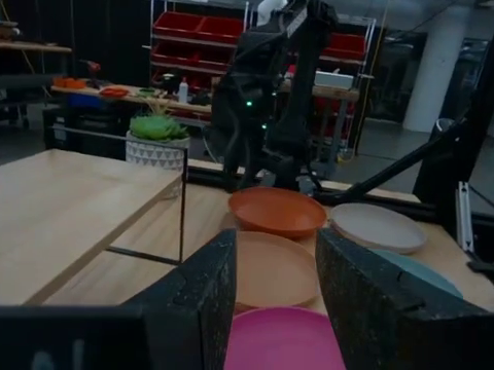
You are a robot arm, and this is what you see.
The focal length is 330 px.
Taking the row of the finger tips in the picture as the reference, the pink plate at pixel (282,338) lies below it.
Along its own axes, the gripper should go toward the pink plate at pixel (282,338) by 2.4 cm right and 23.3 cm down.
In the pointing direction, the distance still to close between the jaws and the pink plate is 19.9 cm.
